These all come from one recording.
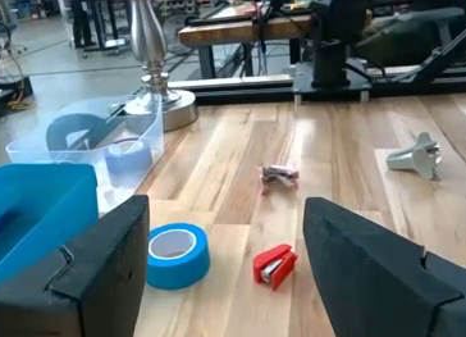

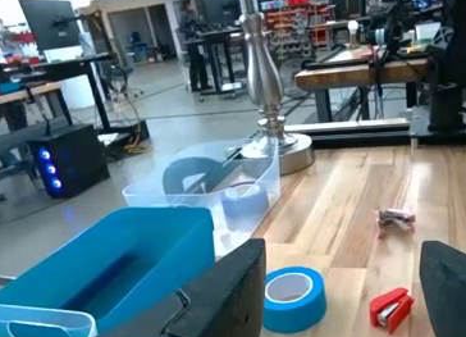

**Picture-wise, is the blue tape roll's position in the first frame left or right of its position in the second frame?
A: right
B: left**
B: left

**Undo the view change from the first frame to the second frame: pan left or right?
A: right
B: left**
A: right

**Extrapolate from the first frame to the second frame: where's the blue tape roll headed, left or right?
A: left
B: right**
B: right

